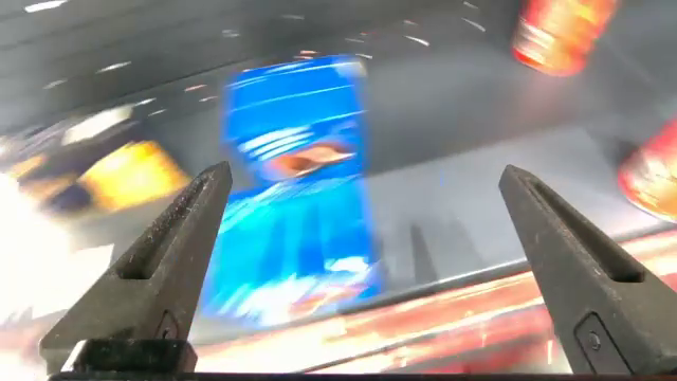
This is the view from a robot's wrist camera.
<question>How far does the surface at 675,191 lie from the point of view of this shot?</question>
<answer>0.278 m.</answer>
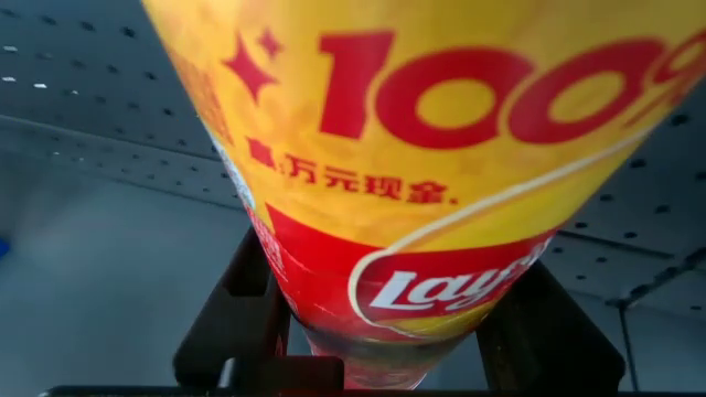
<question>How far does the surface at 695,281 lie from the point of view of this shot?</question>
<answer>0.200 m.</answer>
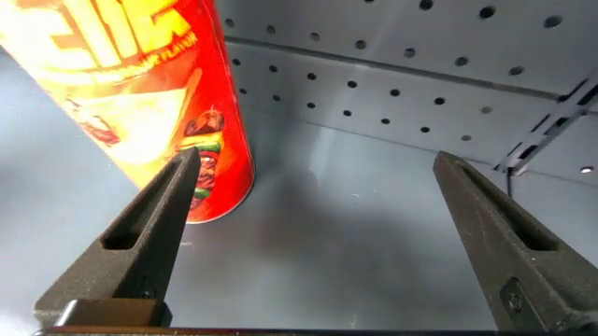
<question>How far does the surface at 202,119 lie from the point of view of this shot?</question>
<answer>0.138 m.</answer>
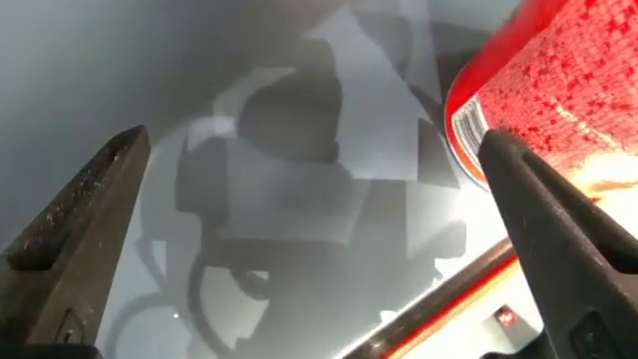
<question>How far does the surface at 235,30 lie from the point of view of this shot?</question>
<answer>0.188 m.</answer>
